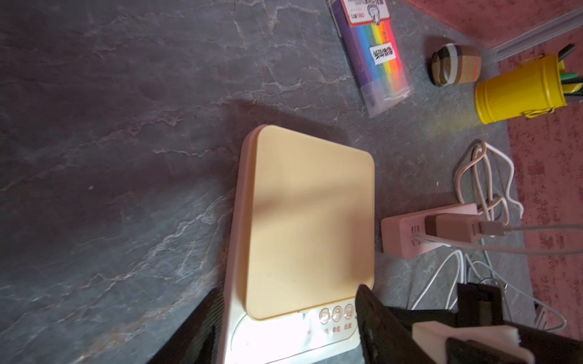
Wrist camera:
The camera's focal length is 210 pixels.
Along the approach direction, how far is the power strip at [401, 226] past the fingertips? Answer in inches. Around 4.9 in forward.
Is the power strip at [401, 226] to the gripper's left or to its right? Right, no doubt.
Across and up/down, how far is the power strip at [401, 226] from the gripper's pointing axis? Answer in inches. Move the gripper 5.1 in right and 2.5 in down.
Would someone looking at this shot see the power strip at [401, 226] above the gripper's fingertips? Yes.
